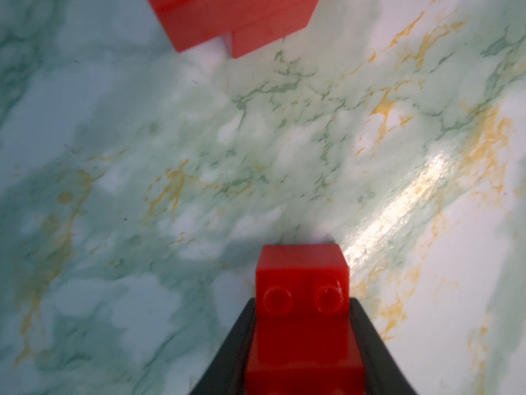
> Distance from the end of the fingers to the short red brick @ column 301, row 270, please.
2.5 centimeters.
